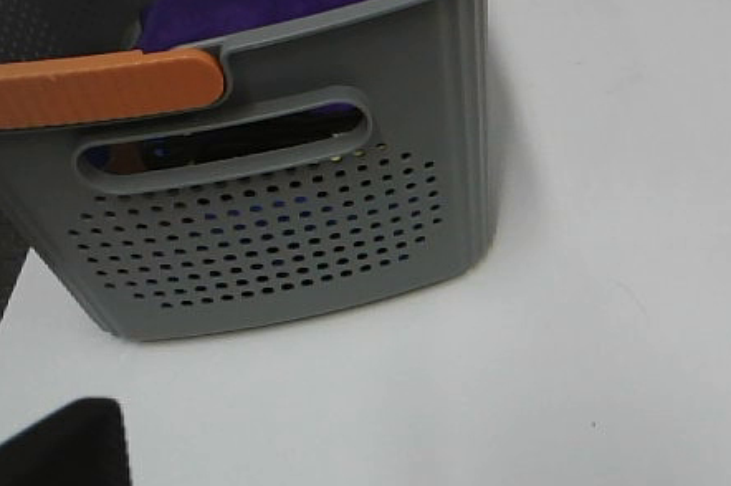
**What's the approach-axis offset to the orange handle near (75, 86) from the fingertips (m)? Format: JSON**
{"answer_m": 0.196}

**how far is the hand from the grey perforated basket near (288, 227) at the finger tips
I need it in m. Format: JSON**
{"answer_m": 0.279}

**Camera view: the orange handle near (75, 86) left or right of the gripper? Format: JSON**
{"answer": "left"}

